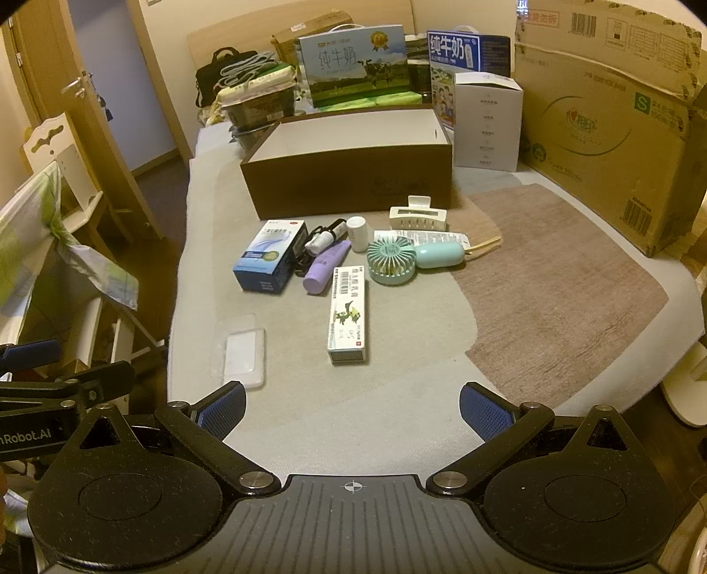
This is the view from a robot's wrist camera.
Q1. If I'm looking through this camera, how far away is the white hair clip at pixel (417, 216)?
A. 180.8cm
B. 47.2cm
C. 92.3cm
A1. B.

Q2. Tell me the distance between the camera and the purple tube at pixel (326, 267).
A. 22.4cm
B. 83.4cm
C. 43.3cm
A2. C.

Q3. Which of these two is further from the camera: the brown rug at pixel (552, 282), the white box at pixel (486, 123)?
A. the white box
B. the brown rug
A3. A.

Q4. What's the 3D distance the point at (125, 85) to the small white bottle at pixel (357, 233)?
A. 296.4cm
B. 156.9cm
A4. A.

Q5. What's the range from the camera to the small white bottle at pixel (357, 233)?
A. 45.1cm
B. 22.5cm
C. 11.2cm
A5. A.

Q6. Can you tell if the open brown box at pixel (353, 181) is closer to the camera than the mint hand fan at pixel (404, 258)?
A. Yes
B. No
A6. B.

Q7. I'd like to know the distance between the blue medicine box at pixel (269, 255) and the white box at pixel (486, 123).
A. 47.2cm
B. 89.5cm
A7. A.

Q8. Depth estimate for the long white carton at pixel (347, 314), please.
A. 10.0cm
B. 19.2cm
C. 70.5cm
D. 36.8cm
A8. D.

